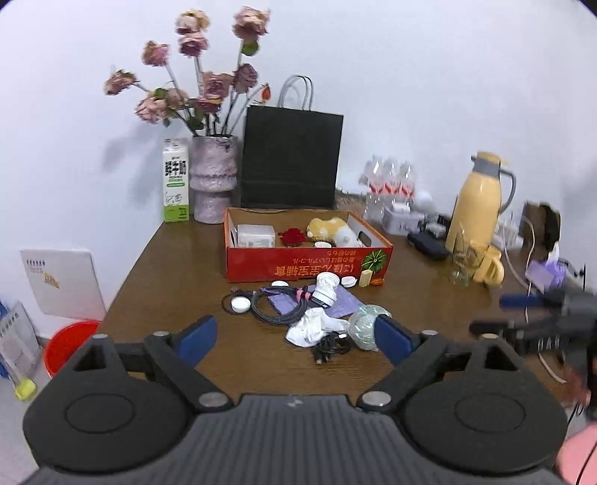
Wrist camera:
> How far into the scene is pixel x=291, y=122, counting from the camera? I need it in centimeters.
65.9
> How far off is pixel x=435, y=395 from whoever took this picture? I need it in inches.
2.2
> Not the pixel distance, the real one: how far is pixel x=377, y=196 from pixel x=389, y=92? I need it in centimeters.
34.5
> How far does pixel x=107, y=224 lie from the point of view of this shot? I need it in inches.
31.0
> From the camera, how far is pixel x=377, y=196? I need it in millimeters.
839
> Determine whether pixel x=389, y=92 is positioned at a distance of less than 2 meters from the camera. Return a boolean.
true
